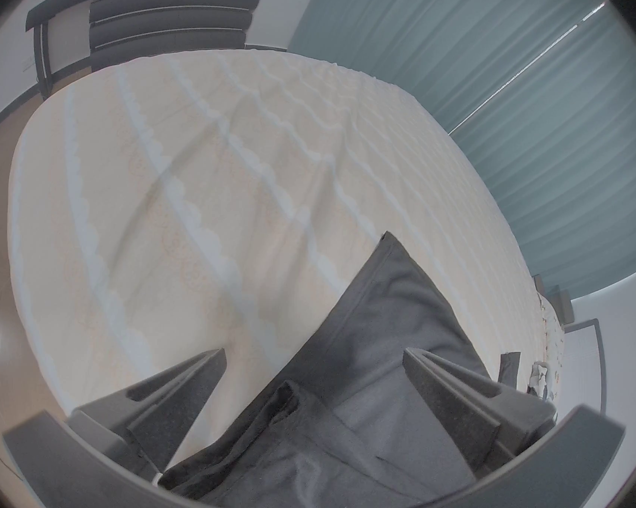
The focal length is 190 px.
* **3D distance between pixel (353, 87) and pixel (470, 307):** 0.563 m.
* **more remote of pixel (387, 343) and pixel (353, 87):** Pixel (353, 87).
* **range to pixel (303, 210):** 0.164 m.
